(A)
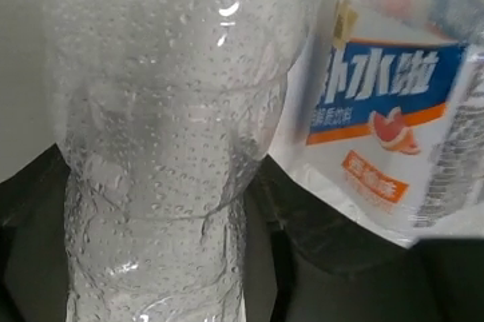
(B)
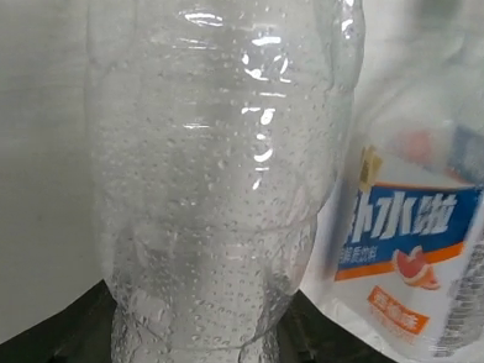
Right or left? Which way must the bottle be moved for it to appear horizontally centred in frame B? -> left
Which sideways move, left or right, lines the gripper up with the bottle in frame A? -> right
